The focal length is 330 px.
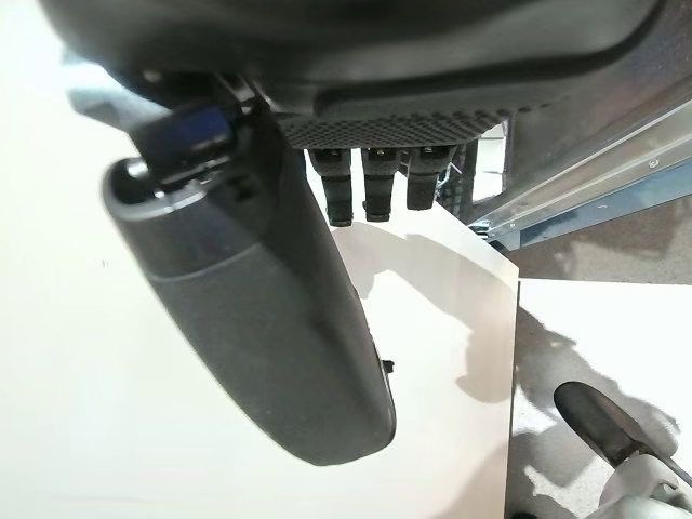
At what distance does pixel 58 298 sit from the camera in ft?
0.378

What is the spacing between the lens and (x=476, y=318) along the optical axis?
0.470 meters

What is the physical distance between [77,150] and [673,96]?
32.8cm

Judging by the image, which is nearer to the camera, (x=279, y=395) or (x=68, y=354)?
(x=279, y=395)

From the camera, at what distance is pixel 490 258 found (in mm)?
509

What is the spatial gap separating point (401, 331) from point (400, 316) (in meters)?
0.014

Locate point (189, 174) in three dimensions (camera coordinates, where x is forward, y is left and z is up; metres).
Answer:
(0.049, 0.023, 0.014)

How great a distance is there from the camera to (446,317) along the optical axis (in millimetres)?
381

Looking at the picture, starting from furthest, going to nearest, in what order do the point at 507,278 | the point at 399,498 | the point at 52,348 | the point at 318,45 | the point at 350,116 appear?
the point at 507,278
the point at 399,498
the point at 52,348
the point at 350,116
the point at 318,45

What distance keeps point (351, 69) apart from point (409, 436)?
12.59 inches

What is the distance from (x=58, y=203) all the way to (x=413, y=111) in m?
0.128

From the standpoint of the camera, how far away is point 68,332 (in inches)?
4.60

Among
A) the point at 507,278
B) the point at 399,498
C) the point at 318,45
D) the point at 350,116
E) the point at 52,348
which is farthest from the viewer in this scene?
the point at 507,278

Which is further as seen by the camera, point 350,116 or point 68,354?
point 68,354

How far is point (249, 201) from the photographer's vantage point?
51 mm

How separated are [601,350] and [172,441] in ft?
2.053

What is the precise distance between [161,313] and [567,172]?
1.093ft

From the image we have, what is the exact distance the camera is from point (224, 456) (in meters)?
0.160

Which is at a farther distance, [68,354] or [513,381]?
[513,381]

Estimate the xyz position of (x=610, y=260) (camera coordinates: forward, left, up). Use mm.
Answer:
(545, -440, 12)

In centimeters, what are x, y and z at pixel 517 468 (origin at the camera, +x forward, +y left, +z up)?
(55.2, -29.0, -34.0)

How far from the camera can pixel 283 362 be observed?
6.7cm

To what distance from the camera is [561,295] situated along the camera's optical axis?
0.567m
